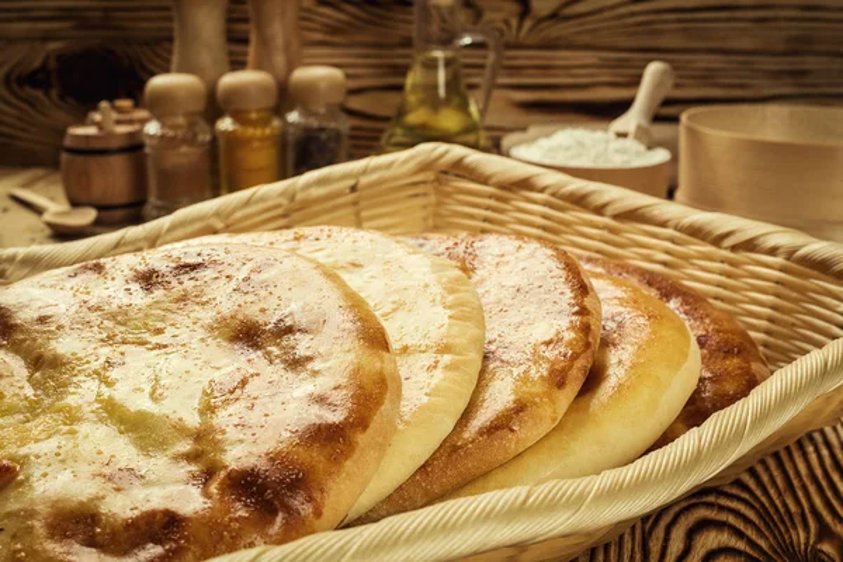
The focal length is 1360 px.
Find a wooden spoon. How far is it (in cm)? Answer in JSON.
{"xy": [58, 212], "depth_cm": 114.3}
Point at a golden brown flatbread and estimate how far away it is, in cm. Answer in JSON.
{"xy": [410, 325], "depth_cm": 76.6}
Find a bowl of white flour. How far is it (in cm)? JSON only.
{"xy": [595, 158], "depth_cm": 108.4}
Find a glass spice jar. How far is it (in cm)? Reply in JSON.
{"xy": [176, 144], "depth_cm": 112.3}
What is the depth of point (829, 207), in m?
0.981
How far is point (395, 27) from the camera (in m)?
1.323
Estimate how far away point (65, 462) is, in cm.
68.8
